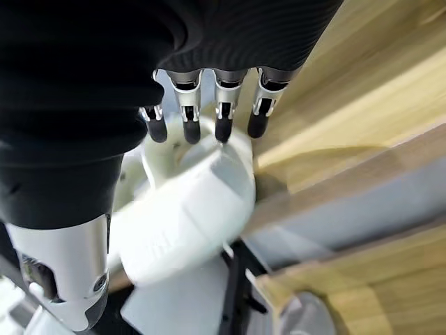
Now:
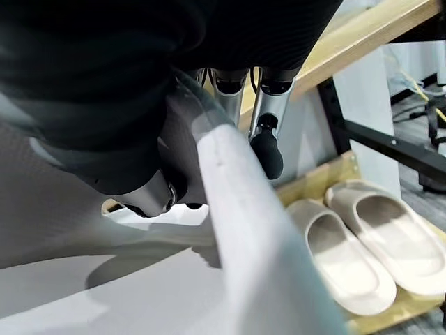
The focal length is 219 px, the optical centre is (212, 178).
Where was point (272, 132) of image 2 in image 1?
moved
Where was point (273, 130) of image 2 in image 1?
moved
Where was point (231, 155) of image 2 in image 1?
moved
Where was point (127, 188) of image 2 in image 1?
on the gripper
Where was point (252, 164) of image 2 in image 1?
moved
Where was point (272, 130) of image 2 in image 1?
moved
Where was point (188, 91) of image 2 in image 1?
moved
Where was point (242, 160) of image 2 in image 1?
moved
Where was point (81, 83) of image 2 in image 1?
on the gripper
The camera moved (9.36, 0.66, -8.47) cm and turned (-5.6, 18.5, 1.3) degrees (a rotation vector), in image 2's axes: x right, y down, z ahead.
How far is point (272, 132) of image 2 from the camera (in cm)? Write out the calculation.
In image 1: it moved, so can't triangulate
Estimated depth ≈ 13.2 cm
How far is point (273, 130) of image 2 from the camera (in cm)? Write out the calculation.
In image 1: it moved, so can't triangulate
Estimated depth ≈ 13.2 cm
